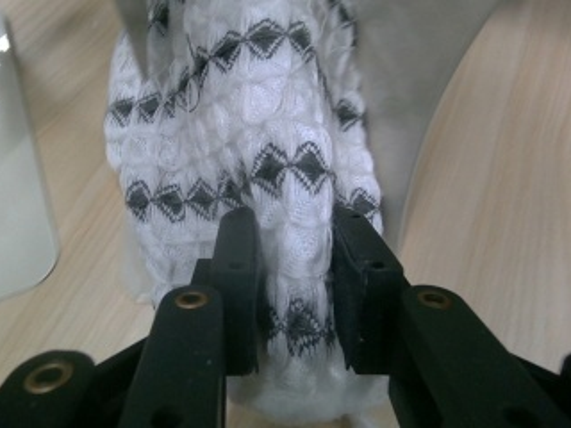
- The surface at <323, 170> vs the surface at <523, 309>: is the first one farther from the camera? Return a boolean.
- false
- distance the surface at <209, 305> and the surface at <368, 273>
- ~29 mm
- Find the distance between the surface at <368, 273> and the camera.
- ~72 mm
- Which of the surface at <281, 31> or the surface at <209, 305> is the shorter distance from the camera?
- the surface at <209, 305>
